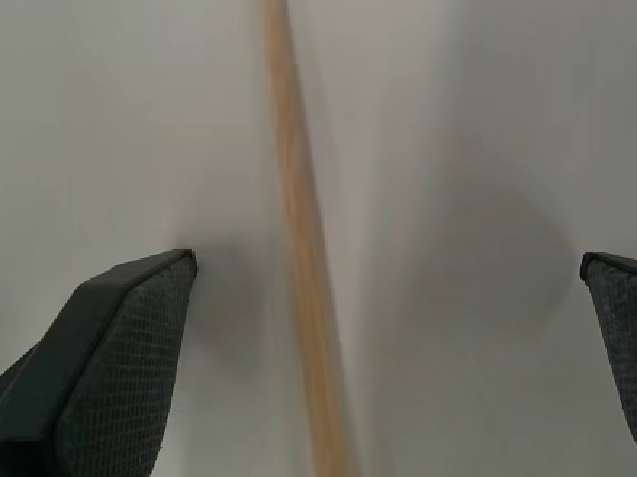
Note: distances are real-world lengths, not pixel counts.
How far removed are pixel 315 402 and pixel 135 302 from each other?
40mm

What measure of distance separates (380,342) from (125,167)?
5.8 centimetres

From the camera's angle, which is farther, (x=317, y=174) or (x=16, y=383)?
(x=317, y=174)

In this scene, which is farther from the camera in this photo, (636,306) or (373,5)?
(373,5)

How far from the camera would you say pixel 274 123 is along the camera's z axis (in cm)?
11.1

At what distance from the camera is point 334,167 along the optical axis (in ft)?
0.36

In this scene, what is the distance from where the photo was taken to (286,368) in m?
0.10

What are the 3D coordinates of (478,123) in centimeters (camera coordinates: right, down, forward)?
(3.2, -2.3, 11.3)

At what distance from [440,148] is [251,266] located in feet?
0.14

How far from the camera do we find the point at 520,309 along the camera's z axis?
0.10 metres

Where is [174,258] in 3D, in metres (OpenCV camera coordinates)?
(-0.023, 0.003, 0.092)

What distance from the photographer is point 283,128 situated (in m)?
0.11

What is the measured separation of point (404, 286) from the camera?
10.4 cm

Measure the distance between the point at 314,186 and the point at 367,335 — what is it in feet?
0.10

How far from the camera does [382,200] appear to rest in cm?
10.9

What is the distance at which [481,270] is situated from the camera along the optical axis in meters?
0.11

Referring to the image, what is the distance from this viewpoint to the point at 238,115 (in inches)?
4.35

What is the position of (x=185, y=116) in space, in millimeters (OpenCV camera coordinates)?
(-25, -24, 110)

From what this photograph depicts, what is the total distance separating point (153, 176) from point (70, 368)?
0.05 m
